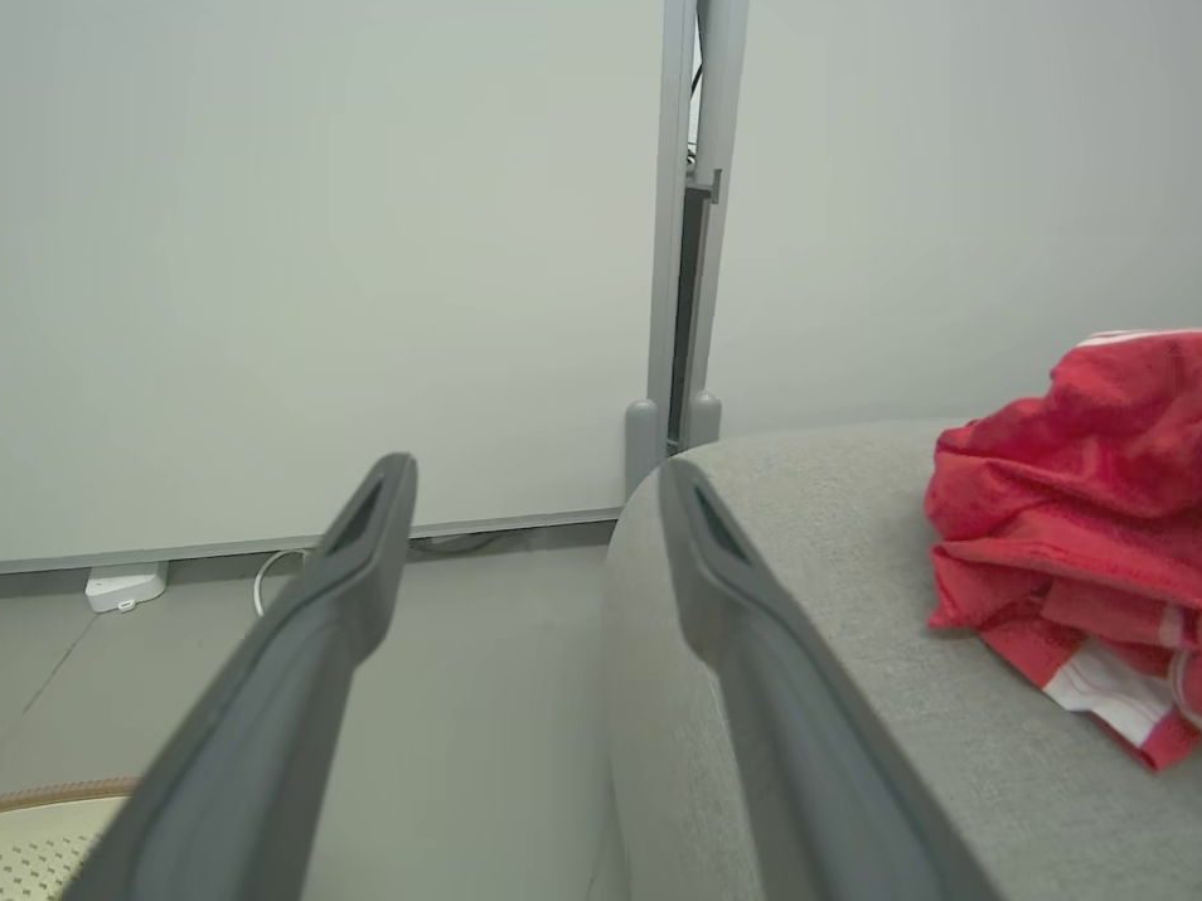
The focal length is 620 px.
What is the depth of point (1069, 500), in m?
0.244
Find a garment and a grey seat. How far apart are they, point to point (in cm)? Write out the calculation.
Garment: pixel (1143, 495), depth ≈ 22.4 cm
Grey seat: pixel (1081, 827), depth ≈ 20.0 cm
Offset across the image ≈ 12.0 cm
Depth offset = 22.4 - 20.0 = 2.4 cm
Straight-line distance = √(offset across the image² + depth offset²) = √(12.0² + 2.4²) = 12.2 cm
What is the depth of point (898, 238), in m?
0.671
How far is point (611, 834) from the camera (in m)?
0.552
